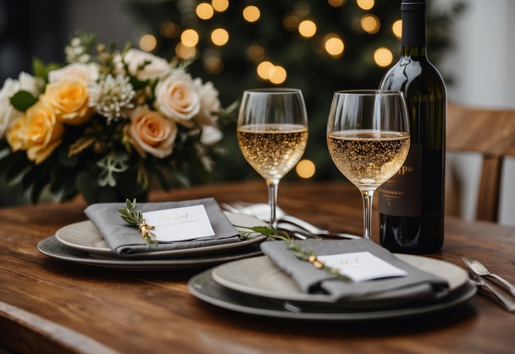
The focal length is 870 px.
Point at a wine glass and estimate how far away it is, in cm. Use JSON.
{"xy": [368, 139], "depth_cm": 100.9}
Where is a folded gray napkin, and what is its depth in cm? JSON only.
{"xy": [350, 288], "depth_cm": 82.3}
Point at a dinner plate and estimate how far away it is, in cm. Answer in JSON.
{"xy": [311, 312], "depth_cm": 83.6}
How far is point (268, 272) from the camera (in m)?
0.92
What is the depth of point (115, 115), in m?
1.31
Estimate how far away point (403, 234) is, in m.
1.08
